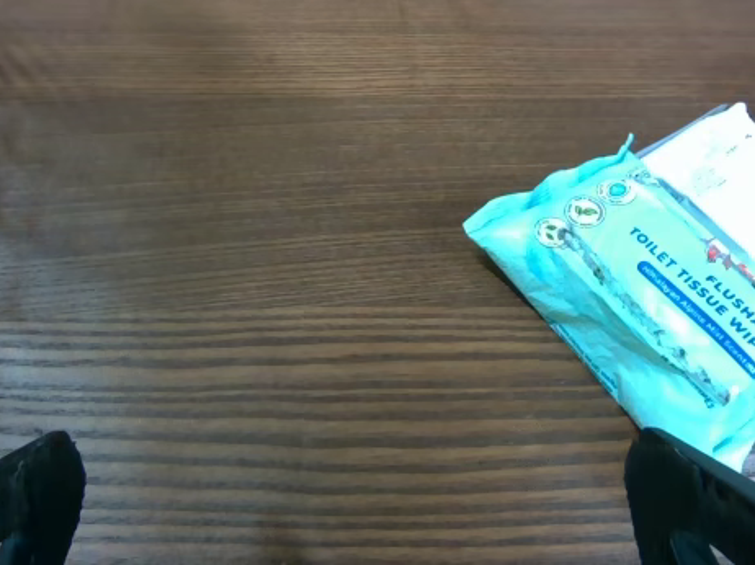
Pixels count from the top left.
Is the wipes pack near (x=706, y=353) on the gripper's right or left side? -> right
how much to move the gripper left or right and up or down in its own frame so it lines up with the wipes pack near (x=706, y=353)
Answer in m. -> 0.117 meters to the right; 0.029 meters down
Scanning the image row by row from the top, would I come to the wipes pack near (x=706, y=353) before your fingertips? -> yes
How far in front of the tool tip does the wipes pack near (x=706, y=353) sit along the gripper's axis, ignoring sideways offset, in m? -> 0.075 meters
